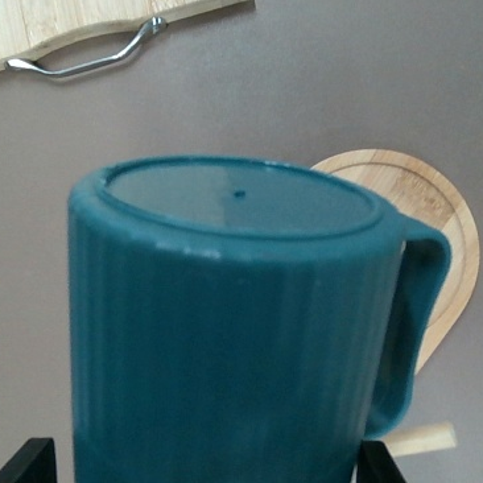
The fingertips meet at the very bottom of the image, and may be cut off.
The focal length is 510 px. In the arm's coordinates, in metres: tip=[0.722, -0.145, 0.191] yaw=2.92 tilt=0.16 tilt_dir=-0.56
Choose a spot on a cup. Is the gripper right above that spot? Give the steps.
Cup: at (252, 297)
Spot straight below the gripper: (205, 471)
Error right in the image ~ 0.024 m
Error up in the image ~ 0.061 m
Image right, in the arm's axes = (cos(yaw), sin(yaw)) = (cos(2.92), sin(2.92)) = (-0.976, 0.220)
Image up, in the arm's axes = (-sin(yaw), cos(yaw)) = (-0.220, -0.976)
Move = error right * image right + error up * image up = 0.024 * (-0.976, 0.220) + 0.061 * (-0.220, -0.976) = (-0.037, -0.054) m
Target = tip + move = (0.722, -0.145) + (-0.037, -0.054) = (0.685, -0.199) m
Distance to move = sqrt((-0.037)**2 + (-0.054)**2) = 0.065 m
Lined up (within 0.02 m)? 0.065 >= 0.02, so no
